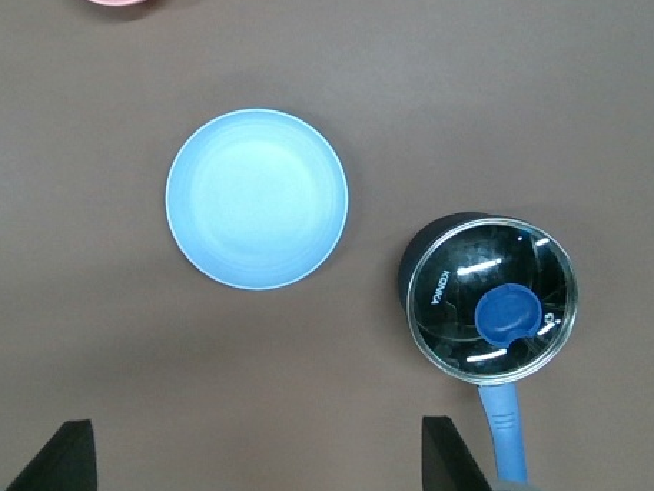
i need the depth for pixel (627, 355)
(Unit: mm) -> Close to 676 millimeters.
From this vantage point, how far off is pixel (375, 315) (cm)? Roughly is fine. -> Its depth is about 66 centimeters.
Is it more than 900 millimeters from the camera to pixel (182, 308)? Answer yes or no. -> No
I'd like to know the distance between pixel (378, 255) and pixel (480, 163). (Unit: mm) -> About 154 millimeters apart.
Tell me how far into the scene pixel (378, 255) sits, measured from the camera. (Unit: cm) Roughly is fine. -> Close to 65 centimeters.
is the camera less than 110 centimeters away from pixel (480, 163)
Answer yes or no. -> Yes
